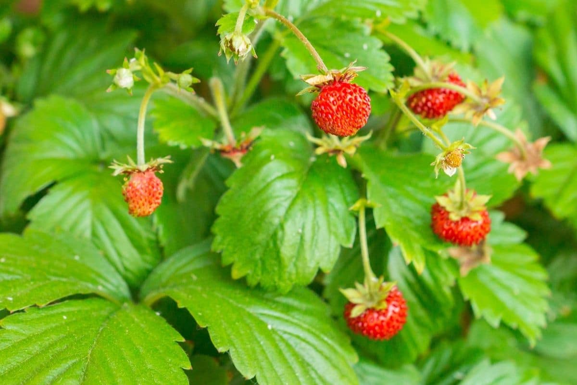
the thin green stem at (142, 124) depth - 18.3 centimeters
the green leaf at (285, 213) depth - 19.2 centimeters
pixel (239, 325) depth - 19.1 centimeters
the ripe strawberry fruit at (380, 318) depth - 19.5 centimeters
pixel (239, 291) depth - 19.9 centimeters
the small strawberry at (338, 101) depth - 16.7 centimeters
